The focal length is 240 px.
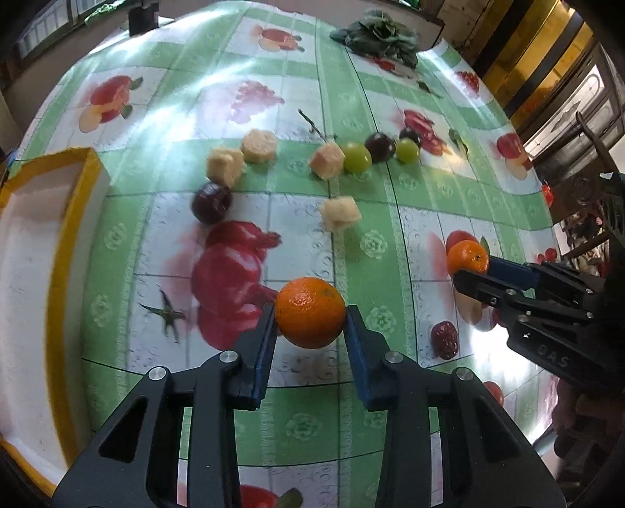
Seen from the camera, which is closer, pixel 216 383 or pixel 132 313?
pixel 216 383

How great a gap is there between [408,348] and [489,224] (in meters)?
0.182

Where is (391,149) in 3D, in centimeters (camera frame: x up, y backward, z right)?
(9.7, -19.6, 7.4)

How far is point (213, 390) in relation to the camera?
6.1 centimetres

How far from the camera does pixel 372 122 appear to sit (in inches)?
9.22

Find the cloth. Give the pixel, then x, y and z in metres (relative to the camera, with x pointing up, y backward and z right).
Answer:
[391, 219], at (0.030, -0.189, 0.067)

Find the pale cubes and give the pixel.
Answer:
[339,213]

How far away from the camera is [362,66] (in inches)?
11.73

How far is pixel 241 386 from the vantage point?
6.7 cm

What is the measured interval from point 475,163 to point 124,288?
41.1 centimetres

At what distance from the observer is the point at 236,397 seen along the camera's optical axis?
0.211 ft

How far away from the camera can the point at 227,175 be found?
0.510ft

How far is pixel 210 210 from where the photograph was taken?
14.4cm

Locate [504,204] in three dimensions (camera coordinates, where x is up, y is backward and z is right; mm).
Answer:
(69, -242, 263)

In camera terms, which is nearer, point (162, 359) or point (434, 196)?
point (162, 359)

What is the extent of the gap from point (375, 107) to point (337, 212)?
19.1 centimetres

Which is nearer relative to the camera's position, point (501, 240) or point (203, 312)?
point (203, 312)

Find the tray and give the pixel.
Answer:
(35, 250)

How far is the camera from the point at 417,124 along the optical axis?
10.11 inches

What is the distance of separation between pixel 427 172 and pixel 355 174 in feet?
0.299

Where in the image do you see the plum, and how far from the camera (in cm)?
(211, 201), 14.4 cm
